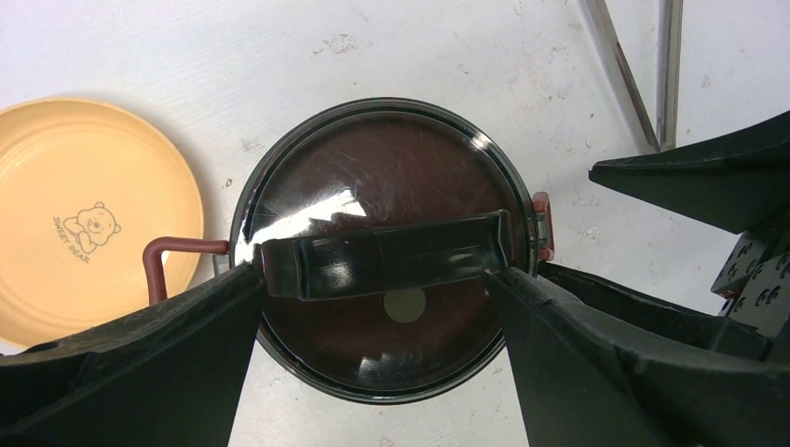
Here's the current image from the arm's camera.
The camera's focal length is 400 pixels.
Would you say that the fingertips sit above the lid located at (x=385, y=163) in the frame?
No.
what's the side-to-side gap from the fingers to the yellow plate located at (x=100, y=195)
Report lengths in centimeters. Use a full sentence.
The off-center distance of the yellow plate located at (x=100, y=195) from the gripper centerline is 24.1 cm left.
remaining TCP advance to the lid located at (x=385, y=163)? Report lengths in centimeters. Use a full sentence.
Ignoring sideways offset, the lid located at (x=385, y=163) is ahead of the fingertips along the tool axis by 5.7 cm.
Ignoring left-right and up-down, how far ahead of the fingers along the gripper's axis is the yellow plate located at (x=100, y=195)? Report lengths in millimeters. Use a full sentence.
For the fingertips to be even with the yellow plate located at (x=100, y=195), the arm must advance 148 mm.
